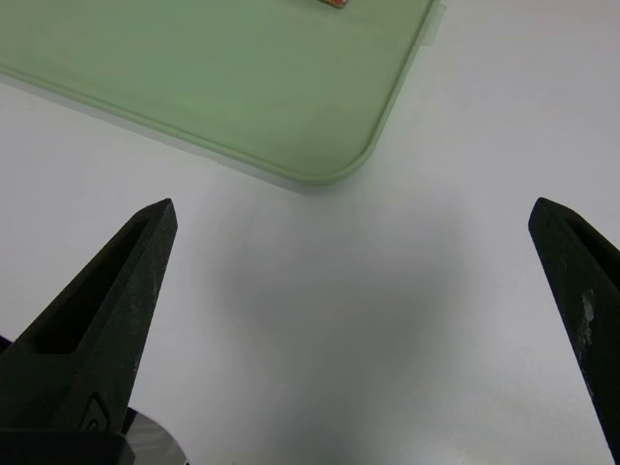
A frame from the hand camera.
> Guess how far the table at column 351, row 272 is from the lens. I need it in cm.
24.1
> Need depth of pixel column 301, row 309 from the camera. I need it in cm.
23.9
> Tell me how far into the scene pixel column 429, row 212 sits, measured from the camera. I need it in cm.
24.5
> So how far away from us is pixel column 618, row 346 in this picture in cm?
8.1
